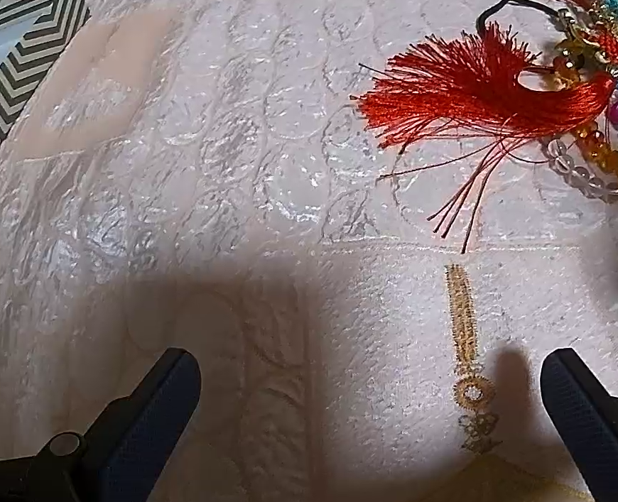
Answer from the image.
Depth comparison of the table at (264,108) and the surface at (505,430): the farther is the table at (264,108).
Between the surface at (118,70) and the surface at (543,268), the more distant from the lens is the surface at (118,70).
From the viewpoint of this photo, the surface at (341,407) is 12.6 cm away.
